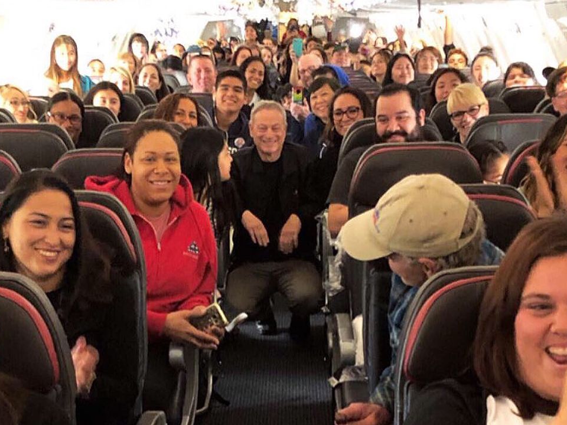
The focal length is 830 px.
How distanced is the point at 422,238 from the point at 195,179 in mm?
2269

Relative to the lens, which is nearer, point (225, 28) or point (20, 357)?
point (20, 357)

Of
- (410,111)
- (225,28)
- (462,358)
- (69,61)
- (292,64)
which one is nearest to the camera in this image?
(462,358)

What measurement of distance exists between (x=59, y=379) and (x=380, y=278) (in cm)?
120

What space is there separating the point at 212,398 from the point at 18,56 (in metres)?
9.89

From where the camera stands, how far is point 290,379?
193 inches

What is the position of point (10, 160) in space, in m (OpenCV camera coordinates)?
(-1.36, -0.26, 4.14)

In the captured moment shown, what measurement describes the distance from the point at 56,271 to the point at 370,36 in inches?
848

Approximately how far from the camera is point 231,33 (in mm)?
35154

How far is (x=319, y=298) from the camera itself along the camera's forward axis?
5173mm

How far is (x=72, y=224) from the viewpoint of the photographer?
272 centimetres

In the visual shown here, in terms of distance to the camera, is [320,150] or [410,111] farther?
[320,150]

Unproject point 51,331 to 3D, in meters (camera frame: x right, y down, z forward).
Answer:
(-0.59, 0.30, 2.11)

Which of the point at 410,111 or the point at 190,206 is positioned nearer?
the point at 190,206

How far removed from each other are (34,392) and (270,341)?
361 centimetres

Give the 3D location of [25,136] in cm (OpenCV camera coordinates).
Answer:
(-153, -45, 488)

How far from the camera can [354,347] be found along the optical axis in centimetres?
347

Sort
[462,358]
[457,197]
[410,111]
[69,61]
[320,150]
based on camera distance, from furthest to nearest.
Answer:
[69,61]
[320,150]
[410,111]
[457,197]
[462,358]

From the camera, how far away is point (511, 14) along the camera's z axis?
13490 millimetres

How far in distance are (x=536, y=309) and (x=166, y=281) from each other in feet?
7.15

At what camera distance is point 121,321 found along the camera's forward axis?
295cm

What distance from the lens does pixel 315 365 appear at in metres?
5.09

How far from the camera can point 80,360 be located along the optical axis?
269 centimetres
